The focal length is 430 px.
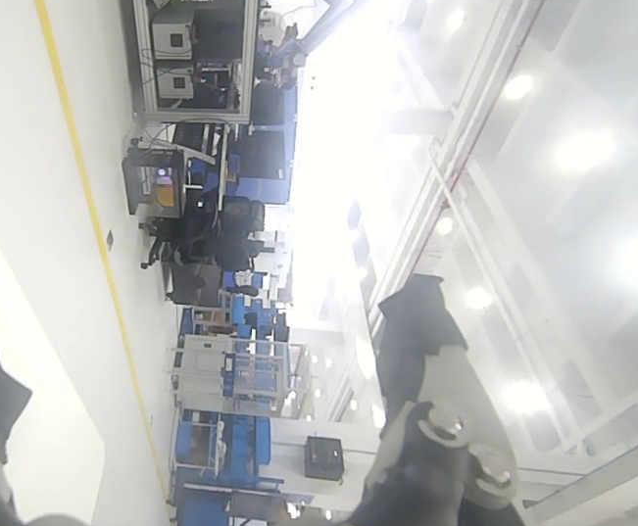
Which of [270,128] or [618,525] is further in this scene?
[618,525]

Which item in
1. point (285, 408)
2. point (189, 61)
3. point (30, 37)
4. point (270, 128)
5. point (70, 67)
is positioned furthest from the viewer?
point (285, 408)

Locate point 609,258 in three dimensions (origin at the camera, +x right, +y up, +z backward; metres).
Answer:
(2.622, 0.042, -5.277)

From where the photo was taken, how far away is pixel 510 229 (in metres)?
6.28

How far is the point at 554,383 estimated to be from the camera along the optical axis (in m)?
5.77

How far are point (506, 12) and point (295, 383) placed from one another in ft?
18.26

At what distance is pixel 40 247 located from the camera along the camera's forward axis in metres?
1.77

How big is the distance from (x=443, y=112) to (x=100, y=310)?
583.0cm

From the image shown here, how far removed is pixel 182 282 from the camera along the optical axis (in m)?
4.77

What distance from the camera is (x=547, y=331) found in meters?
5.87

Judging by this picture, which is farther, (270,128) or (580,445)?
(580,445)

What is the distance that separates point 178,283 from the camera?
187.12 inches

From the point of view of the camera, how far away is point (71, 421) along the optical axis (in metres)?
0.64

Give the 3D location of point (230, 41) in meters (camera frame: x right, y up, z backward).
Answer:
(-0.687, 1.639, -3.188)

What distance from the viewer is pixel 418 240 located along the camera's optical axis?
288.62 inches

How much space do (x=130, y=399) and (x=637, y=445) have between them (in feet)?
15.11

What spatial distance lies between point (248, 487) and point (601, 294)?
4516mm

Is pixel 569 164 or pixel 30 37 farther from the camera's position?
pixel 569 164

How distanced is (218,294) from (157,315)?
39.16 inches

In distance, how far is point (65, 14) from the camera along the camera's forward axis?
1.87m

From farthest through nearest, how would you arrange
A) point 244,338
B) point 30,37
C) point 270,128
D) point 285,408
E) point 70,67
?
1. point 285,408
2. point 244,338
3. point 270,128
4. point 70,67
5. point 30,37

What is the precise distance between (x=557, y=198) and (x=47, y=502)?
6025 millimetres

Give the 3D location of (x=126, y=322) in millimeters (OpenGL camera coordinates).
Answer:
(-1560, -488, -3233)
